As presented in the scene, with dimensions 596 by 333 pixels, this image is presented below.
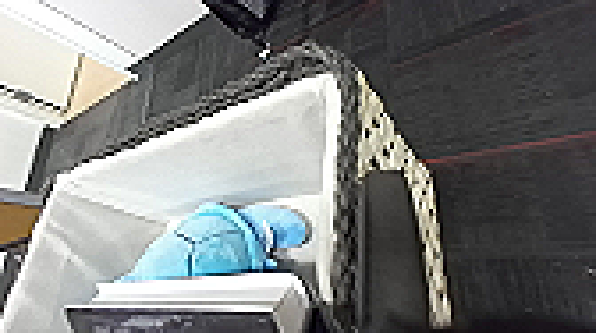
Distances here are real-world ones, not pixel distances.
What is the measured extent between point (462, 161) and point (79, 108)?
300.0cm

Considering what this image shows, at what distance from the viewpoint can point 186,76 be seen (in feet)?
5.643

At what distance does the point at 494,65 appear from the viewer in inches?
30.83

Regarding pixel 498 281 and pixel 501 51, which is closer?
pixel 498 281

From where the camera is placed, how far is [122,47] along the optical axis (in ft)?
5.938

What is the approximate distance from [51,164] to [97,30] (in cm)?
168.3

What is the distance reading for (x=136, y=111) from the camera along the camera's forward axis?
1980mm

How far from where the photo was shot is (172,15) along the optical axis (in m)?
1.603

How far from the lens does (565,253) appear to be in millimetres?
612

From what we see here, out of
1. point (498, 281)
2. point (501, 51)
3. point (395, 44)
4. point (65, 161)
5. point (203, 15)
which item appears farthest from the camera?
point (65, 161)

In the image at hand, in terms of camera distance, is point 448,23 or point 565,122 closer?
point 565,122

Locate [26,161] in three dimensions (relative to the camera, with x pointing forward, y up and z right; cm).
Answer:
(270.2, 7.1, -231.0)

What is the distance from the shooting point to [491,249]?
0.687m

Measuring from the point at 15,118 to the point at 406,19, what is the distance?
3170mm

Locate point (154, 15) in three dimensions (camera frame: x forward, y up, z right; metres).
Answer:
(1.601, 0.798, -0.701)

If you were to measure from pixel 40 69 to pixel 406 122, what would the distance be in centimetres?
318.9

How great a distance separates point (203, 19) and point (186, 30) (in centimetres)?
14.0

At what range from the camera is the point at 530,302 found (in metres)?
0.624

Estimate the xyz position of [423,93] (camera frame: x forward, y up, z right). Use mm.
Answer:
(879, 215, 383)

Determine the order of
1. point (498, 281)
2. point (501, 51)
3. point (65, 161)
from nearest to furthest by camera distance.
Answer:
point (498, 281)
point (501, 51)
point (65, 161)

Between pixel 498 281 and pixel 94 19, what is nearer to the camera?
pixel 498 281

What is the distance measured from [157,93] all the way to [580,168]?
190.9 cm

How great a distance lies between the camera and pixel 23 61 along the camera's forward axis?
259.0cm
